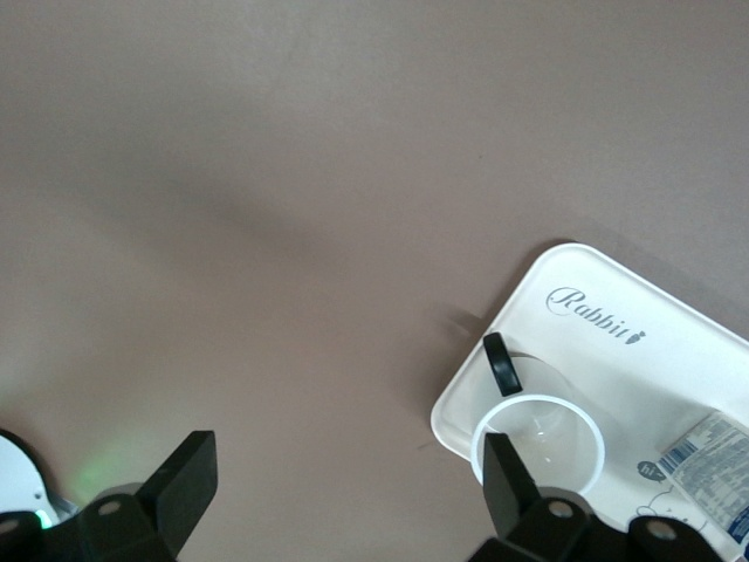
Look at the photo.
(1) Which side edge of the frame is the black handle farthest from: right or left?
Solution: left
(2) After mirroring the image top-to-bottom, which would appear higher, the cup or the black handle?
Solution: the cup
